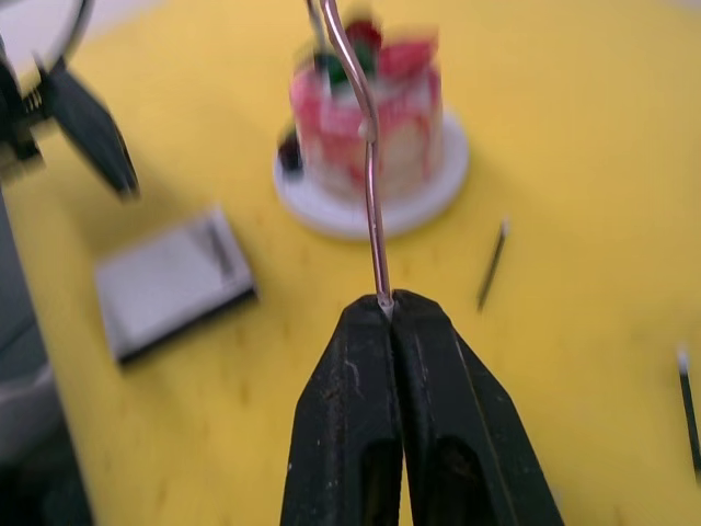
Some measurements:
Measured in 3D, the distance from the point at (295, 228) to the point at (87, 492) is 0.165 m.
Looking at the point at (295, 228) and the point at (87, 492), what sits nearer the lens is the point at (87, 492).
Relative to the camera, the point at (492, 271) sits at a depth of 0.222 m.
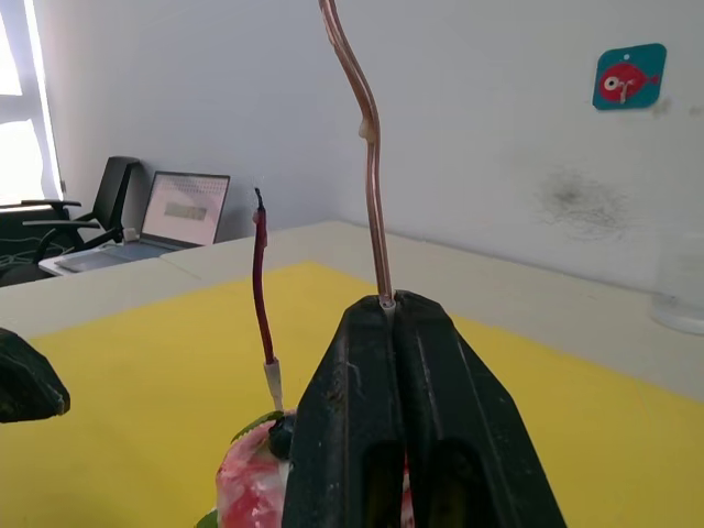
Measured in 3D, the distance from the point at (692, 101) to the point at (292, 462) is 0.615 m.
Looking at the point at (286, 472) and the point at (661, 114), what sits nearer the lens is the point at (286, 472).
Relative to the camera, the point at (521, 440) sits at a depth of 0.061 m.
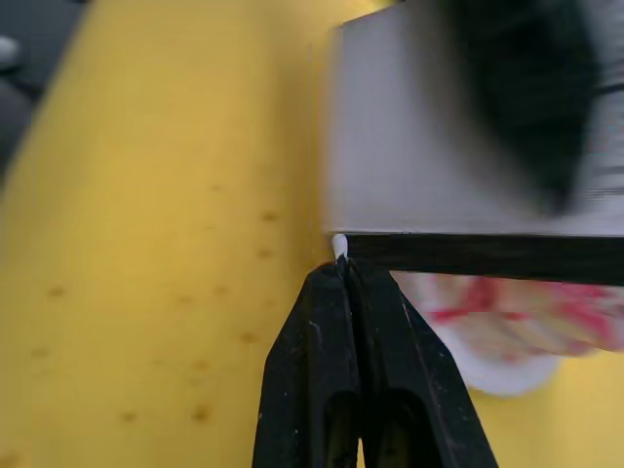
Measured in 3D, the distance from the point at (413, 255) to the point at (389, 159) is 0.028 m.
Looking at the point at (389, 159) and the point at (291, 245), what sits nearer the lens is the point at (389, 159).
Relative to the camera, the point at (413, 255) sits at a depth of 0.101 m.
